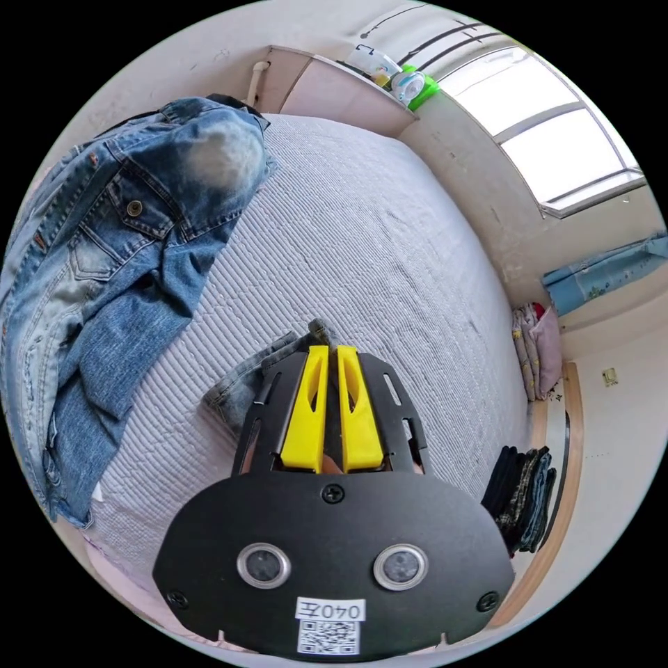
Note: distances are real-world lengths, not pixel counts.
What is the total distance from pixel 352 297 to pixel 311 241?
0.130 m

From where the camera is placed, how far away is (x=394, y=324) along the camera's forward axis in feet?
1.310

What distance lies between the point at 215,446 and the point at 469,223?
195.3 centimetres

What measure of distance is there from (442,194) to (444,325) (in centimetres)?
116.1

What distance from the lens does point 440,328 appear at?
510 mm

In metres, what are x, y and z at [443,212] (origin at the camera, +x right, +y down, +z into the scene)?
(0.602, -0.724, 0.878)

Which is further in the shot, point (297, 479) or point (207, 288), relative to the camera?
point (207, 288)

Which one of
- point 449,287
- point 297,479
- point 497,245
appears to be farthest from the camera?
point 497,245

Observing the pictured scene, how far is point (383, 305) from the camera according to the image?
1.307ft

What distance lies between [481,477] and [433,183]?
170.8 cm

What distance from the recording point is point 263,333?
9.99 inches

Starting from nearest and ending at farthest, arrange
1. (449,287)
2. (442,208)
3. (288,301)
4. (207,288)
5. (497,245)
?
(207,288) → (288,301) → (449,287) → (442,208) → (497,245)

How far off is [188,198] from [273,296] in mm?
189

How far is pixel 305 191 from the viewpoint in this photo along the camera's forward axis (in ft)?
1.180

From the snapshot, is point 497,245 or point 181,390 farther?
point 497,245

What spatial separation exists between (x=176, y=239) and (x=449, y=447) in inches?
27.89

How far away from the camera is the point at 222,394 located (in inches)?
6.76

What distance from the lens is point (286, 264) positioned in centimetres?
29.8

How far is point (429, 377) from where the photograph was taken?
0.433m

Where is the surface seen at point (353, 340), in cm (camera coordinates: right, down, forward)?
(2.6, 0.1, 33.0)

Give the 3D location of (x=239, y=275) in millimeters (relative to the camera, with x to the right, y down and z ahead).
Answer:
(-141, -93, 251)

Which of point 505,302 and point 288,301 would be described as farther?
point 505,302

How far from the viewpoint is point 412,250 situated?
53.4 cm
